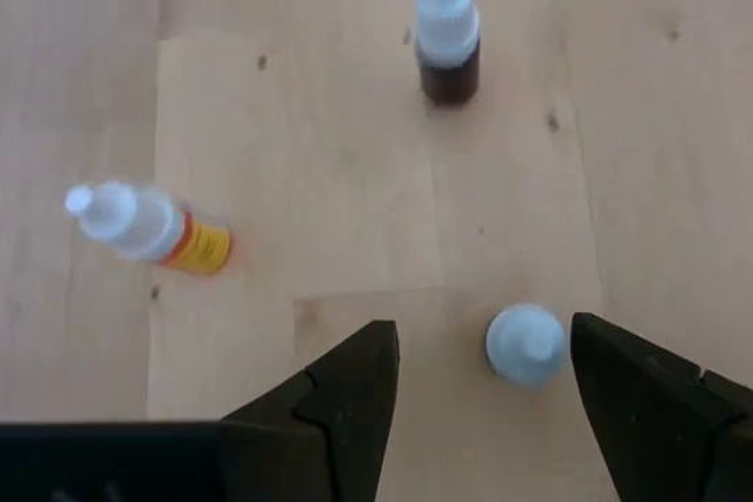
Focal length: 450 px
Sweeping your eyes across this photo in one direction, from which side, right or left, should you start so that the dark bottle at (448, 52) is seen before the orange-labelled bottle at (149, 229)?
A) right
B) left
A
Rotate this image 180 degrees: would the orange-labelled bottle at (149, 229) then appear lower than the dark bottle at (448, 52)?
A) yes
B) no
B
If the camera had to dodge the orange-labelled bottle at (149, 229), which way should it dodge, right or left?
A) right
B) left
A
